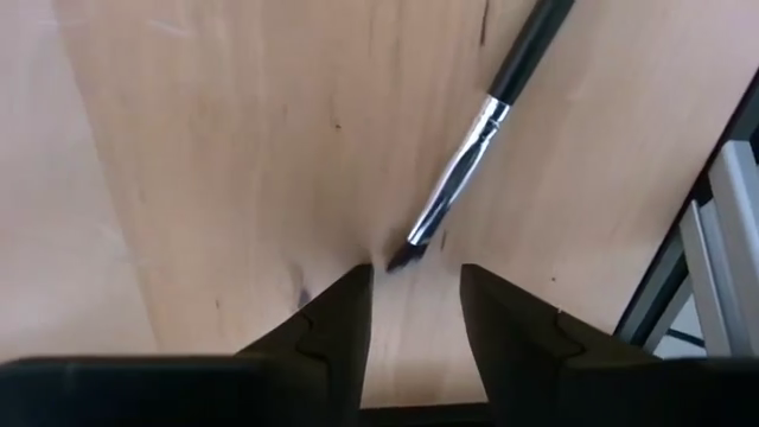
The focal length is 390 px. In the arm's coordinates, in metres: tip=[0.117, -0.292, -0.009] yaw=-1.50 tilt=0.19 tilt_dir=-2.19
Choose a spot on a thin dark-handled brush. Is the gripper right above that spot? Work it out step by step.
Thin dark-handled brush: at (539, 31)
Spot straight below the gripper: (416, 280)
Offset right in the image ≈ 0.021 m
Offset up in the image ≈ 0.065 m
Image right, in the arm's axes = (cos(yaw), sin(yaw)) = (cos(-1.50), sin(-1.50)) = (0.071, -0.997)
Image up, in the arm's axes = (-sin(yaw), cos(yaw)) = (0.997, 0.071)
Move = offset right * image right + offset up * image up = 0.021 * (0.071, -0.997) + 0.065 * (0.997, 0.071) = (0.066, -0.016) m
Goal = tip + move = (0.117, -0.292) + (0.066, -0.016) = (0.183, -0.308) m
Length of the move = sqrt(0.066^2 + (-0.016)^2) = 0.068 m
Lined up (within 0.02 m)? 0.068 >= 0.02, so no
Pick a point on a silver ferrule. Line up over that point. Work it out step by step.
Silver ferrule: at (463, 165)
Spot straight below the gripper: (416, 280)
Offset right in the image ≈ 0.009 m
Offset up in the image ≈ 0.035 m
Image right, in the arm's axes = (cos(yaw), sin(yaw)) = (cos(-1.50), sin(-1.50)) = (0.071, -0.997)
Image up, in the arm's axes = (-sin(yaw), cos(yaw)) = (0.997, 0.071)
Move = offset right * image right + offset up * image up = 0.009 * (0.071, -0.997) + 0.035 * (0.997, 0.071) = (0.036, -0.006) m
Goal = tip + move = (0.117, -0.292) + (0.036, -0.006) = (0.153, -0.298) m
Length of the move = sqrt(0.036^2 + (-0.006)^2) = 0.036 m
Lined up already (within 0.02 m)? 0.036 >= 0.02, so no
